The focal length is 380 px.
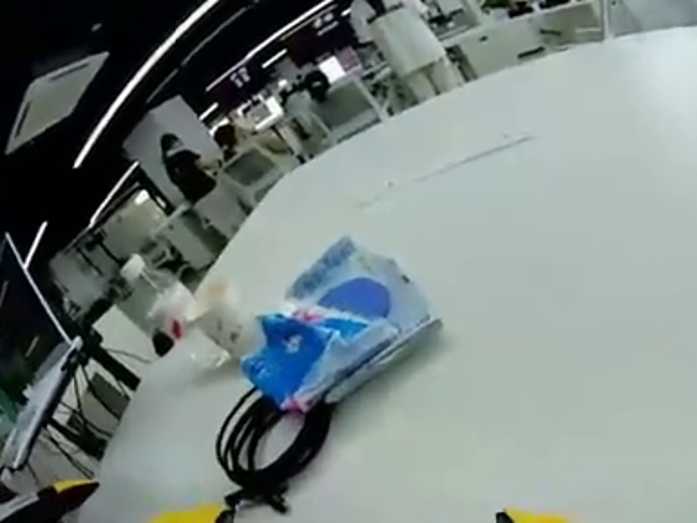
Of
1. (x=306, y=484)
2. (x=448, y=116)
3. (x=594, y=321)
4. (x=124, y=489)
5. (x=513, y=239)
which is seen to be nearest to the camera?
(x=594, y=321)

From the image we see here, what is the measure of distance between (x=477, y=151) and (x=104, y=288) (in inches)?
215.54

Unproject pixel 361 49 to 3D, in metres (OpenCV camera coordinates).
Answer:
(0.099, -1.951, 3.103)

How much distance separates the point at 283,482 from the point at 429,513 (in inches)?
4.72

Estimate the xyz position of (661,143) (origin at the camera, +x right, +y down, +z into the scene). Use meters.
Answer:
(0.336, -0.151, 0.302)

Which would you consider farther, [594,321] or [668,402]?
[594,321]

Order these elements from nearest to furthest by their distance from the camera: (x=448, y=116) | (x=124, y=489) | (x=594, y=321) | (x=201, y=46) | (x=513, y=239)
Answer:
(x=594, y=321)
(x=513, y=239)
(x=124, y=489)
(x=448, y=116)
(x=201, y=46)

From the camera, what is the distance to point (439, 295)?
322 mm

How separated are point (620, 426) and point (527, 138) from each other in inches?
17.04

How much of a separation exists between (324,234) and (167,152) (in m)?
3.236

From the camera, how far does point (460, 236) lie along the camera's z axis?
377 millimetres

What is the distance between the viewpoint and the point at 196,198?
342.4cm

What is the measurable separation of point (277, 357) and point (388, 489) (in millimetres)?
169

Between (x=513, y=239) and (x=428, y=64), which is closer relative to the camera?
(x=513, y=239)

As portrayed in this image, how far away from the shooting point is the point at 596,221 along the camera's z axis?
27.7 centimetres

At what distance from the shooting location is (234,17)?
443.1 centimetres

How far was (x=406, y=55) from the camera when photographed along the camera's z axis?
2419mm

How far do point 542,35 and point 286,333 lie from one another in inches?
188.49

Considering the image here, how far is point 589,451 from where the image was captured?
0.148 meters

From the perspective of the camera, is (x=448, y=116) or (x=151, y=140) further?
(x=151, y=140)

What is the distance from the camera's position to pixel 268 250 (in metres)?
0.712

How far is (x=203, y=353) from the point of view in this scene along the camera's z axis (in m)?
0.449

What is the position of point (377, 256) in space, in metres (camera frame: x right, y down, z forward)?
(0.031, -0.006, 0.403)
